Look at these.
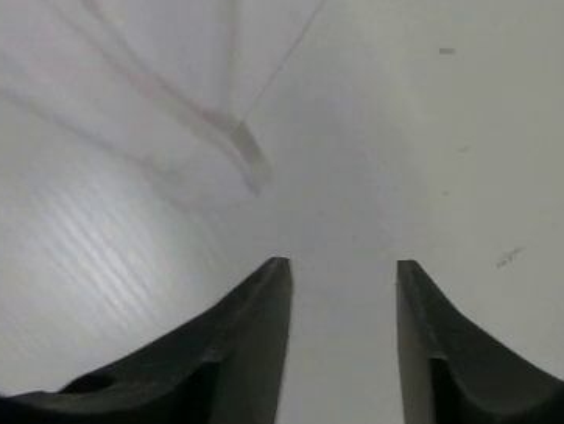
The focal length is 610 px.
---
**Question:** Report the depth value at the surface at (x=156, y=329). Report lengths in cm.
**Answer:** 28.8 cm

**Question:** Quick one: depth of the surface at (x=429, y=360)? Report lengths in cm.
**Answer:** 8.3 cm

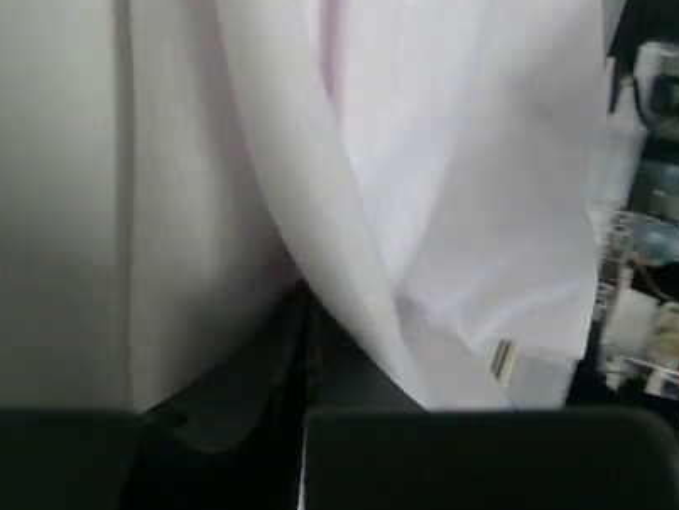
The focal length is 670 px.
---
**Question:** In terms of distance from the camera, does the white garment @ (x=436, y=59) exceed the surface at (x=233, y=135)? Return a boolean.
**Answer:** true

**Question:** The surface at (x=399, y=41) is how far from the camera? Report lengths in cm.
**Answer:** 17.2 cm

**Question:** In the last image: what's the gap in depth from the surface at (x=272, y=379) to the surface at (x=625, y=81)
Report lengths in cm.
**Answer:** 51.1 cm

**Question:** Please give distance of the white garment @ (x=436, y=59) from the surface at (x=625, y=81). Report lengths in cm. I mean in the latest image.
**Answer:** 48.7 cm

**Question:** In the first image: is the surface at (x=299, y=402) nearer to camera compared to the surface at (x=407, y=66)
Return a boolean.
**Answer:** false

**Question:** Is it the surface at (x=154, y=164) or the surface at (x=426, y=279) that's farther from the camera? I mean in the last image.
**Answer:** the surface at (x=426, y=279)

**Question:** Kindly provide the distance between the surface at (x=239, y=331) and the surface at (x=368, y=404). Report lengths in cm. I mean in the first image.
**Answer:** 26.0 cm

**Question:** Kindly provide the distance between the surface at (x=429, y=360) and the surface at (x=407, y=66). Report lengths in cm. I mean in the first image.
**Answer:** 18.1 cm

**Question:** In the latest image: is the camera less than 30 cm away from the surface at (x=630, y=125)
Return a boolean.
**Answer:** false

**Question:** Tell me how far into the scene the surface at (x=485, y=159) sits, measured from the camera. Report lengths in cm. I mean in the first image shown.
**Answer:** 27.0 cm

